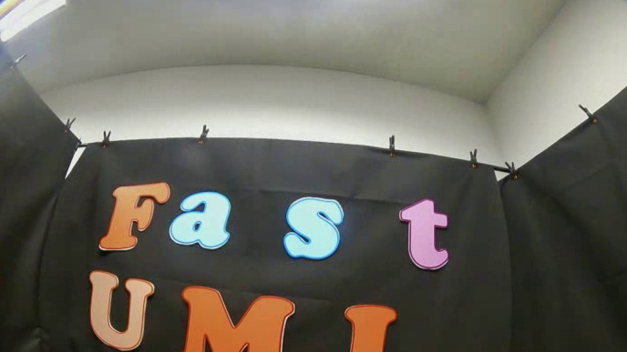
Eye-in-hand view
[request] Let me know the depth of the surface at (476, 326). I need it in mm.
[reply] 630 mm
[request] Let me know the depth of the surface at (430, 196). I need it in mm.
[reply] 878 mm
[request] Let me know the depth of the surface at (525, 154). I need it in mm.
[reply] 1881 mm
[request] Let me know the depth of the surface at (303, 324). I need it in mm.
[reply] 628 mm
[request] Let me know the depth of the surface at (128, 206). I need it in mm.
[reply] 802 mm
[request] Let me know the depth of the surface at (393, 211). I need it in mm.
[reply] 830 mm
